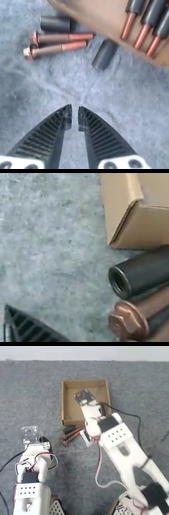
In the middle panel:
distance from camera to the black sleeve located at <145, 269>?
7.3 inches.

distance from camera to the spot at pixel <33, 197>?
8.4 inches.

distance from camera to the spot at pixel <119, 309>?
6.8 inches.

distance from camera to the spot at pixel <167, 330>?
6.9 inches.

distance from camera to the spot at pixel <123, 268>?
7.1 inches.

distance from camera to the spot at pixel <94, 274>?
7.8 inches.

